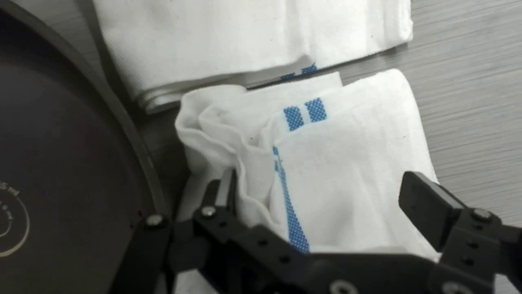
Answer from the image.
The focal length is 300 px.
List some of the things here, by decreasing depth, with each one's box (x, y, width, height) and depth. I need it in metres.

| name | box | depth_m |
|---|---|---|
| black frying pan | [0, 0, 168, 294] | 0.225 |
| white cloth towel | [175, 69, 262, 189] | 0.184 |
| white cloth towel | [94, 0, 318, 113] | 0.181 |

